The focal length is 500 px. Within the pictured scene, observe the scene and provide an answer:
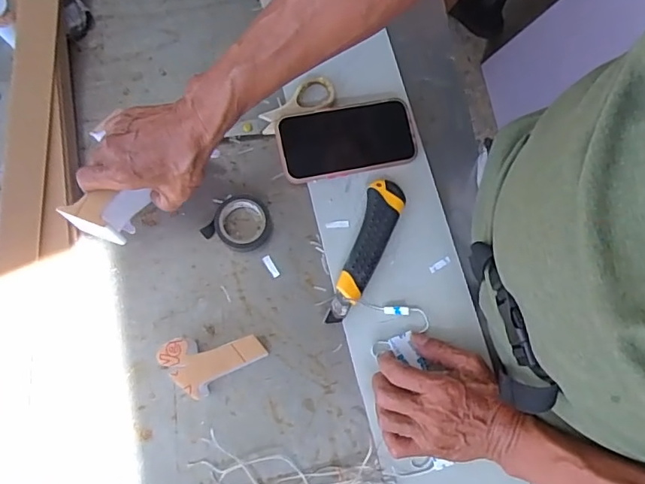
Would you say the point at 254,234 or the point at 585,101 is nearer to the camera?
the point at 585,101

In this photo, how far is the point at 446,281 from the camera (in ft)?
1.76

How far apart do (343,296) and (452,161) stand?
0.716ft

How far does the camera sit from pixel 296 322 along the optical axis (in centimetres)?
52.2

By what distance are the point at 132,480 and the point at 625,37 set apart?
4.447 ft

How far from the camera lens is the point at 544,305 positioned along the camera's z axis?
332 mm

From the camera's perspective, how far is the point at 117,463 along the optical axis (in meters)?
0.49

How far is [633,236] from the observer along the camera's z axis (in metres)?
0.28

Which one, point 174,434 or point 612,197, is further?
point 174,434

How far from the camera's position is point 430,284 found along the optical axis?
1.752 ft

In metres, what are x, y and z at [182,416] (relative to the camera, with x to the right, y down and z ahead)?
(-0.140, 0.174, 0.498)

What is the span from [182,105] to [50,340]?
0.30 meters

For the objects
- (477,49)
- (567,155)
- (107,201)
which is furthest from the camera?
(477,49)

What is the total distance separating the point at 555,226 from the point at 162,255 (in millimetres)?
384

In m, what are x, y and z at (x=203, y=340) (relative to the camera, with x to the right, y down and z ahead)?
(-0.123, 0.102, 0.516)

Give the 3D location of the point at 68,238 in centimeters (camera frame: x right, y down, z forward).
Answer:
(-25.7, -0.3, 50.6)

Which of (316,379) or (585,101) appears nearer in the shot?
(585,101)

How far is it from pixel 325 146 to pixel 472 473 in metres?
0.36

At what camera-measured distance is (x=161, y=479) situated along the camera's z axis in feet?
1.59

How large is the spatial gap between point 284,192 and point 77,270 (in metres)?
0.24

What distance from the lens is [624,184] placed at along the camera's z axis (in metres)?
0.29

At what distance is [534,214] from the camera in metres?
0.34

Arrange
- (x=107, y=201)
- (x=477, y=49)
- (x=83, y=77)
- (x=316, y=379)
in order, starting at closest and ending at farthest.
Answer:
(x=107, y=201), (x=316, y=379), (x=83, y=77), (x=477, y=49)
